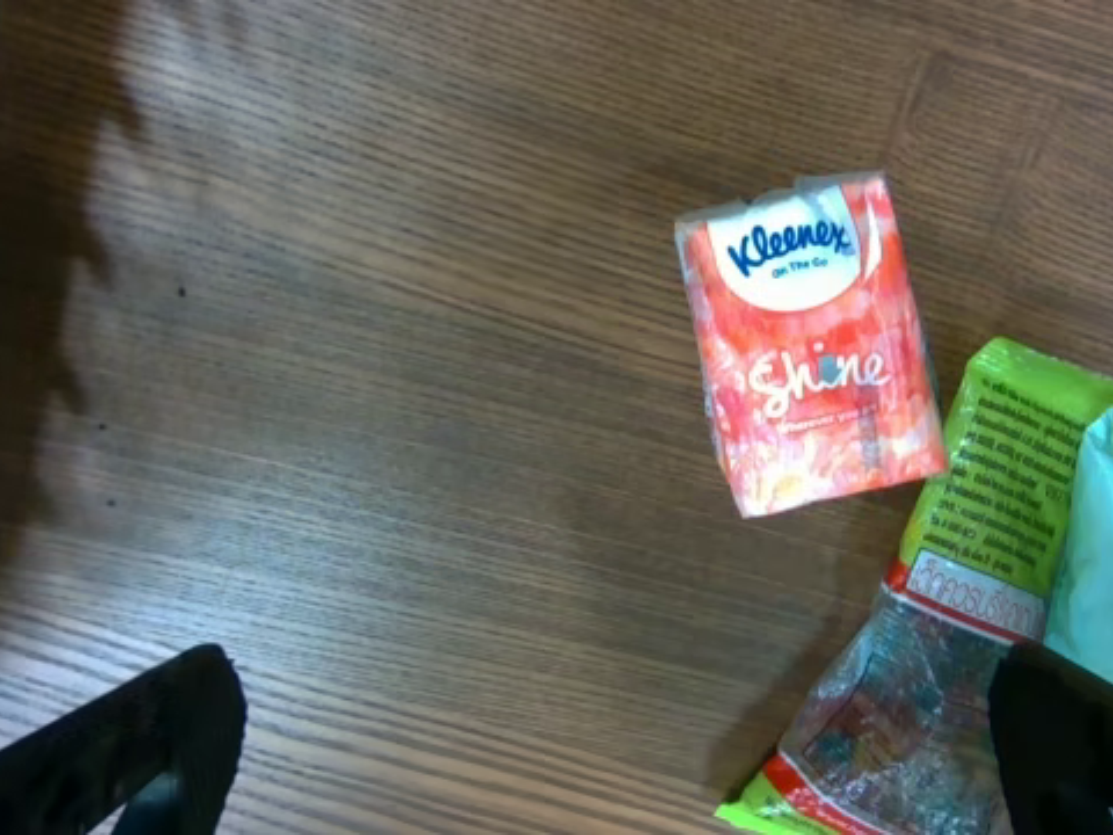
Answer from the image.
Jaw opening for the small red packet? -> 5.0 cm
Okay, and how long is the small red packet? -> 7.4 cm
